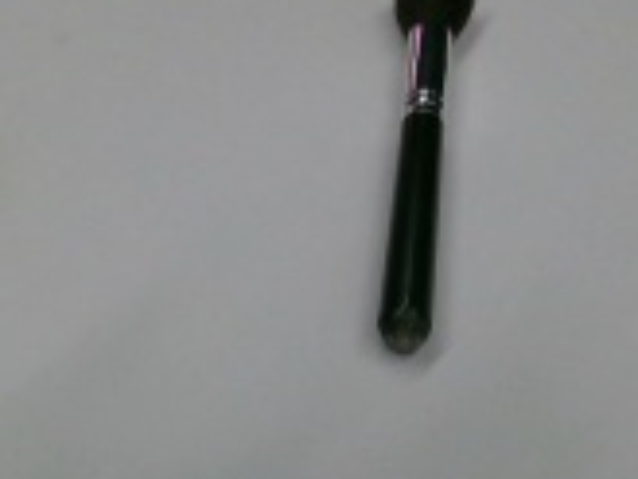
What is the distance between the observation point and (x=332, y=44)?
27.5 cm

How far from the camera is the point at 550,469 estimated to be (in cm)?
17.0

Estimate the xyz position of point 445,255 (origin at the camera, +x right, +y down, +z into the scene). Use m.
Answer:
(0.030, 0.003, 0.209)

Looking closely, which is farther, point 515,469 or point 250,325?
point 250,325

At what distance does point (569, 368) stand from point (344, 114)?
0.10m

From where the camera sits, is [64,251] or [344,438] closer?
[344,438]

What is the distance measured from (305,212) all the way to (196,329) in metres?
0.04

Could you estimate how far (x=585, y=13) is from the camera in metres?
0.29

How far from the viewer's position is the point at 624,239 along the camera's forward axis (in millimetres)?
214

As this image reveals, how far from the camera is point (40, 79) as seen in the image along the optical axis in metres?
0.26

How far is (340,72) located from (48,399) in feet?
0.45

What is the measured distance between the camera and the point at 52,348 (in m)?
0.19

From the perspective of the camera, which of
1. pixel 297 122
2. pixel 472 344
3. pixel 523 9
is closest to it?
pixel 472 344

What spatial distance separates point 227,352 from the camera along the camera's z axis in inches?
7.36

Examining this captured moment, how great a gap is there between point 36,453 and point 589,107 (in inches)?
6.99

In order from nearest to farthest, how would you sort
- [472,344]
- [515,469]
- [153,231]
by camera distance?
[515,469] < [472,344] < [153,231]

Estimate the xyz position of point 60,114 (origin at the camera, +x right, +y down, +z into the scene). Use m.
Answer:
(-0.078, -0.037, 0.246)

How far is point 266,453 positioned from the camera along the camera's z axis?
17.0 centimetres

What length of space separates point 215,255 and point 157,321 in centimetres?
2.4

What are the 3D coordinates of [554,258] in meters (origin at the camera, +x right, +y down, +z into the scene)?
(0.055, 0.004, 0.208)

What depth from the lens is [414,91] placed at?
24.0cm

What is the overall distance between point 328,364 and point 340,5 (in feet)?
0.50

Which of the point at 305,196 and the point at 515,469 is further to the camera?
the point at 305,196
